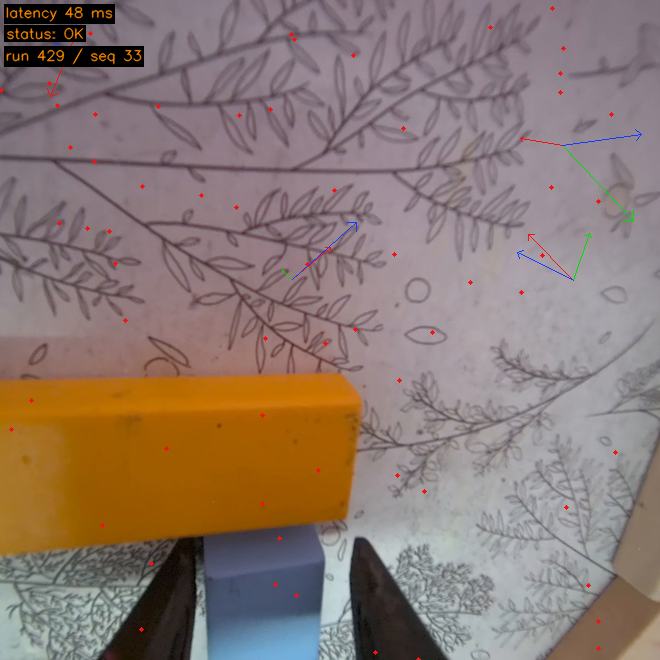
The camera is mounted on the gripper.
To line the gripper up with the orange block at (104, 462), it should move 3.2 cm left and 3.9 cm up.
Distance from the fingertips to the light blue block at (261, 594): 1.9 cm.
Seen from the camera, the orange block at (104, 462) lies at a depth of 6.8 cm.
